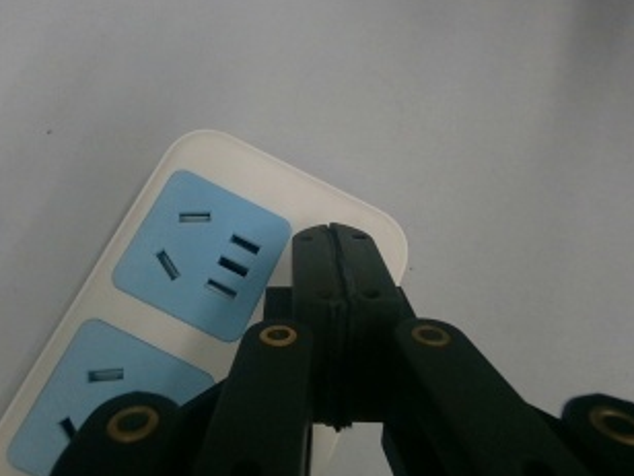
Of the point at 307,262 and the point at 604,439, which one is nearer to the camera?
the point at 604,439

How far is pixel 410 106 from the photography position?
16.3 cm

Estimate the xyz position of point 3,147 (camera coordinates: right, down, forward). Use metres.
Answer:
(-0.099, -0.029, 0.133)

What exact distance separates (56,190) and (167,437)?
109 millimetres

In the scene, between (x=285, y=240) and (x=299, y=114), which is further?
(x=299, y=114)

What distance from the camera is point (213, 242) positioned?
0.356 feet

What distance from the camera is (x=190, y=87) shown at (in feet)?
0.49

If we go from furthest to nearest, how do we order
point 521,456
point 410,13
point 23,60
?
point 410,13 → point 23,60 → point 521,456

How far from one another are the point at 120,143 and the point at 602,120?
17.7 centimetres

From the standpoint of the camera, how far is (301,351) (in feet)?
0.22

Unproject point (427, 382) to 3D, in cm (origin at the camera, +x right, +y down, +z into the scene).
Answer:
(1.4, 1.9, 6.0)

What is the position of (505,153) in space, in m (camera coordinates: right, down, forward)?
(0.067, -0.030, 0.165)

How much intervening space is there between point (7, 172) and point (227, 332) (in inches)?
3.57

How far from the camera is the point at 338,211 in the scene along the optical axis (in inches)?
4.60

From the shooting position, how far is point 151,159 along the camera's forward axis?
14.0cm

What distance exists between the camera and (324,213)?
11.6 centimetres

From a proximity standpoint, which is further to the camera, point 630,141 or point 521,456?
point 630,141

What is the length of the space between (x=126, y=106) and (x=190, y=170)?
0.05 metres

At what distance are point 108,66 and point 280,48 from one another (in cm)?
6.0

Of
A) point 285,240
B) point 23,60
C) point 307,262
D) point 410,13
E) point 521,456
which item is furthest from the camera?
point 410,13

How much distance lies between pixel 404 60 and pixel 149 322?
129 millimetres

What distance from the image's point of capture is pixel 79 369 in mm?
96

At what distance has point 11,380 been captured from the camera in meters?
0.12
